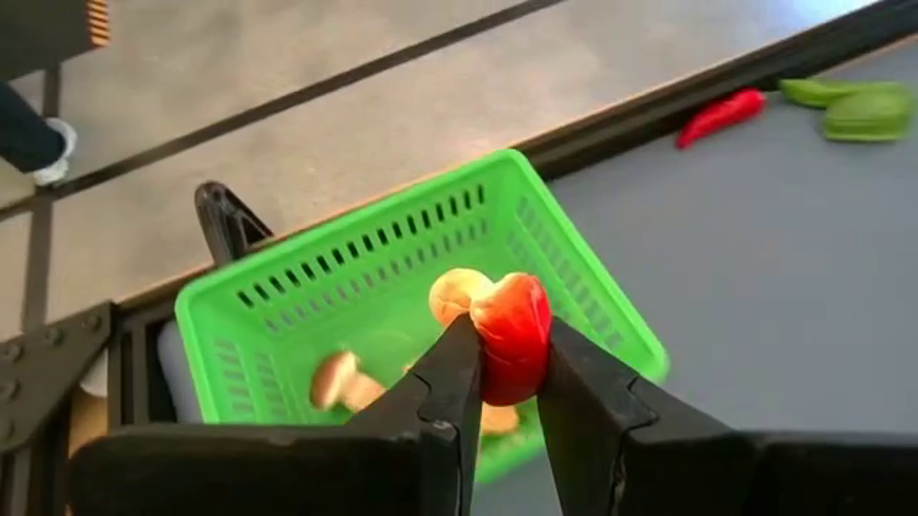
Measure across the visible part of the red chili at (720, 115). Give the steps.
Physical span: about 5.0 cm
Opposite edges: (679, 135), (763, 95)
Apparent span = sqrt((763 - 679)^2 + (135 - 95)^2) = 93 px
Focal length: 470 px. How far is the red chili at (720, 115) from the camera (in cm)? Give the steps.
Distance from the camera = focal length * physical span / apparent span = 470 * 5.0 / 93 = 25.3 cm
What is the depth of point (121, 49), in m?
1.79
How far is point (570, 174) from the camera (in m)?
0.27
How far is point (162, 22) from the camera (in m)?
1.84
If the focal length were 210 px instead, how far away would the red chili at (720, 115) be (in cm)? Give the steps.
Distance from the camera = focal length * physical span / apparent span = 210 * 5.0 / 93 = 11.3 cm
